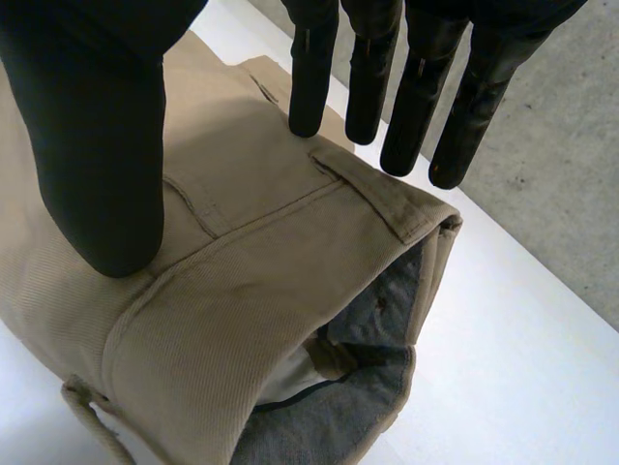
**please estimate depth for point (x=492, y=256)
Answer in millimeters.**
523 millimeters

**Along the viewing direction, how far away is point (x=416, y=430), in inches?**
9.0 inches

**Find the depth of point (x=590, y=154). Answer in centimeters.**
57.0 centimeters

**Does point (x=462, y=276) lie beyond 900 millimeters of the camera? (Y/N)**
N

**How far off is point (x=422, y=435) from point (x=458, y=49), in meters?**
0.632 meters

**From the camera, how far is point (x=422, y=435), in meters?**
0.227 meters

